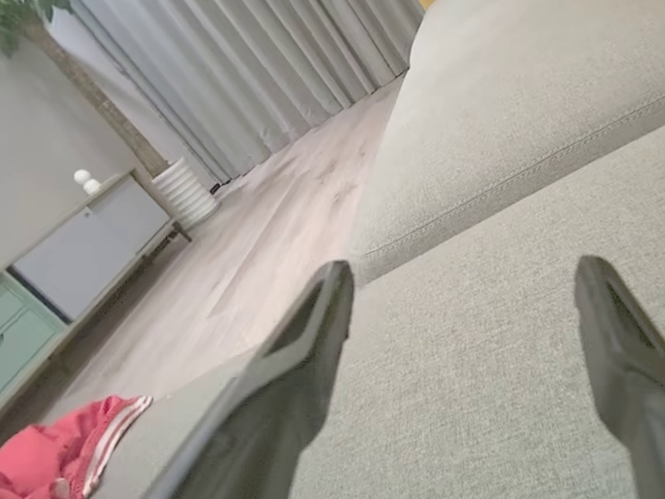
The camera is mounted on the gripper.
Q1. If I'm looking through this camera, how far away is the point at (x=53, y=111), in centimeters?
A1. Somewhere near 339.8 centimeters.

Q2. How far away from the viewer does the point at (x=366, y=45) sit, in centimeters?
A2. Roughly 356.9 centimeters.

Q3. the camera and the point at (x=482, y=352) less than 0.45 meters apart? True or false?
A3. true

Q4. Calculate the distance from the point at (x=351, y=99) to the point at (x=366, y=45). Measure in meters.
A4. My estimate is 0.371 meters.

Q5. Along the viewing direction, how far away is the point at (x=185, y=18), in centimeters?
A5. Close to 374.7 centimeters.

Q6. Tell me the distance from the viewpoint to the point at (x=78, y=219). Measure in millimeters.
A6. Roughly 2729 millimeters from the viewpoint.

